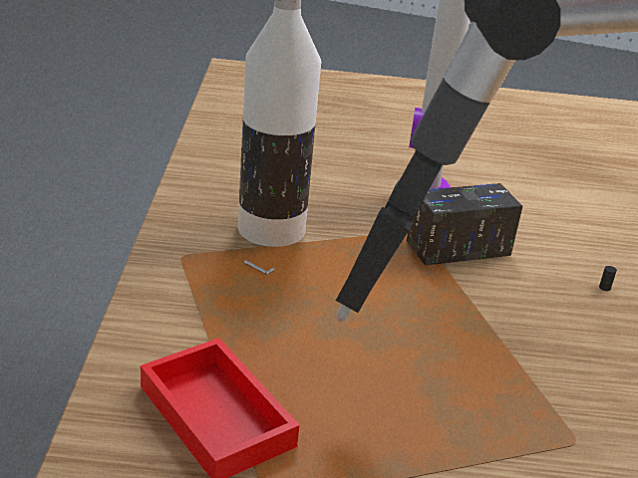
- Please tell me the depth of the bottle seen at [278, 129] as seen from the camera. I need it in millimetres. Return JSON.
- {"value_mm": 1051}
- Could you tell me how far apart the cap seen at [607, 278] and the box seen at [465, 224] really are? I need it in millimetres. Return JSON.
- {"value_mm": 187}
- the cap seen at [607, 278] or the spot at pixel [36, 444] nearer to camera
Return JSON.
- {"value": "cap seen at [607, 278]"}
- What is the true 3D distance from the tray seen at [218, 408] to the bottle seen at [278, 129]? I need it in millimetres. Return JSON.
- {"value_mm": 344}
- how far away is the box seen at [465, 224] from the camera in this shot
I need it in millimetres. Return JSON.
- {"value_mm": 1115}
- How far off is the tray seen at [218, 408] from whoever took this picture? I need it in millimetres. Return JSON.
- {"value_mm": 877}
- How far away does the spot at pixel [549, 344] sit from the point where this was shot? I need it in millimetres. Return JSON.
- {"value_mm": 1018}
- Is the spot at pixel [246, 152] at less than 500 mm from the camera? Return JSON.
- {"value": false}
